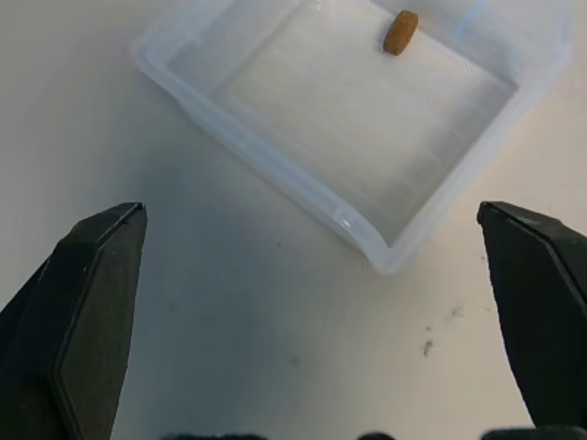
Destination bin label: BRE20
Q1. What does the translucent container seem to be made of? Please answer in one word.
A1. Plastic

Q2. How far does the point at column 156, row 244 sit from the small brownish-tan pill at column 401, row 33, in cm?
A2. 12.4

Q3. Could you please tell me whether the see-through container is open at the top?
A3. Yes, it is open.

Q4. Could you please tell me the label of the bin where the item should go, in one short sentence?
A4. The item should go in the bin labelled BRE20.

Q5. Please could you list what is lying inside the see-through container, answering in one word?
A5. Pill

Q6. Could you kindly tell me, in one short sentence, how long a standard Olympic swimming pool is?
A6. A standard Olympic swimming pool is 50 metres long.

